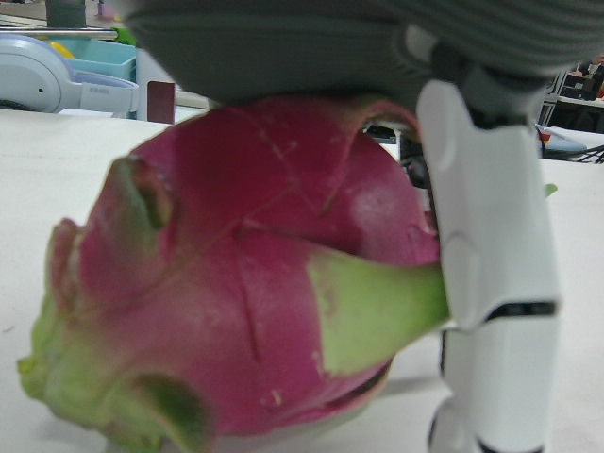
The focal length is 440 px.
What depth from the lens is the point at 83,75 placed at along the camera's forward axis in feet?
1.910

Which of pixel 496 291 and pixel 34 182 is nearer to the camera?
pixel 496 291

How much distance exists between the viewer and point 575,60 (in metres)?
0.067

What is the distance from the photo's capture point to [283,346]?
8.5 cm

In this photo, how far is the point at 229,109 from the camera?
0.301 feet

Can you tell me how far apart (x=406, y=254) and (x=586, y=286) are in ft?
0.801

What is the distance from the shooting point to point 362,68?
0.282 feet

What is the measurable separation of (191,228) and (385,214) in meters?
0.041

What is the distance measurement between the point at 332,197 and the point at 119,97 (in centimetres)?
46.1

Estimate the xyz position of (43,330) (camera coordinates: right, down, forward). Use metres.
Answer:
(-0.059, 0.024, 0.099)

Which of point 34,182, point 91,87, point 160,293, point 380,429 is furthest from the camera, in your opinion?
point 91,87

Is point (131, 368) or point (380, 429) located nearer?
point (131, 368)

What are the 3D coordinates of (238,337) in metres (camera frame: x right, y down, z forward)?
(-0.012, 0.021, 0.082)

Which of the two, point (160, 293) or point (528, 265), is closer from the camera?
point (528, 265)

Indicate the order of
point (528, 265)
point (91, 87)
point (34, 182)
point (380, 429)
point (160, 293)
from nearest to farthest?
point (528, 265), point (160, 293), point (380, 429), point (34, 182), point (91, 87)

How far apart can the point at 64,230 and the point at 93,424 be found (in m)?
0.044

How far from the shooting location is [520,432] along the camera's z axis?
0.068 meters

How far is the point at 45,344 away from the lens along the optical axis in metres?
0.099

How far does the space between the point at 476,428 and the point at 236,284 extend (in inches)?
1.86

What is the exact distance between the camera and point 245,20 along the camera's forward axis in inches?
3.02

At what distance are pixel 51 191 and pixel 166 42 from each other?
241mm

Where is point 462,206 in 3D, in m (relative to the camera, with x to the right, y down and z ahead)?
(0.025, -0.003, 0.069)

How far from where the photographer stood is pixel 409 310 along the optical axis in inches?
3.38
